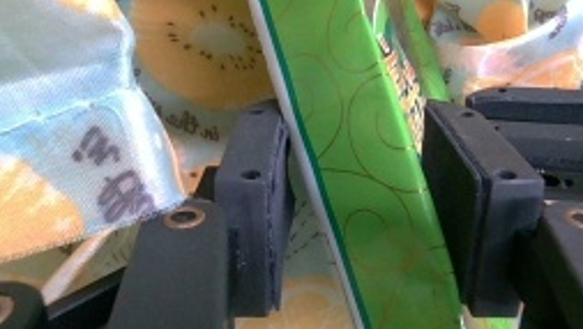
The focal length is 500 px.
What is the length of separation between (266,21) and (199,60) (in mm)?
49

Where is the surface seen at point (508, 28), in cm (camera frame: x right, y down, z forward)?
(7.4, -4.7, 16.5)

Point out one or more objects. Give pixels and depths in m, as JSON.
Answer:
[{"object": "packet", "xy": [353, 97], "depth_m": 0.088}]

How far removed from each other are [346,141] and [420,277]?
1.06 inches

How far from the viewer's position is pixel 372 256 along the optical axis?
3.54 inches

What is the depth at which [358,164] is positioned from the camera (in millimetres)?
89

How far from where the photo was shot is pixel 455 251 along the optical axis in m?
0.083

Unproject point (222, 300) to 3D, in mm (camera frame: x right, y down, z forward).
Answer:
(-8, 15, 58)

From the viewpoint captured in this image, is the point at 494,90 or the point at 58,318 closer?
the point at 58,318

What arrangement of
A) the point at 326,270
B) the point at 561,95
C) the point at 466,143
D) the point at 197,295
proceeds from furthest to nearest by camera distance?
the point at 561,95
the point at 326,270
the point at 466,143
the point at 197,295

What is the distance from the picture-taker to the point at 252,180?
0.078 metres

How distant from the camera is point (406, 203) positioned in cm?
8.6

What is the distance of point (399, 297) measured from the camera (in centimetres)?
8.8

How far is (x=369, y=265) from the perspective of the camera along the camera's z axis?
0.091 meters

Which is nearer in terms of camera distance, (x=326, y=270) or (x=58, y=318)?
(x=58, y=318)

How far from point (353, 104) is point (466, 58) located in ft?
0.316

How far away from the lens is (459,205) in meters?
0.081
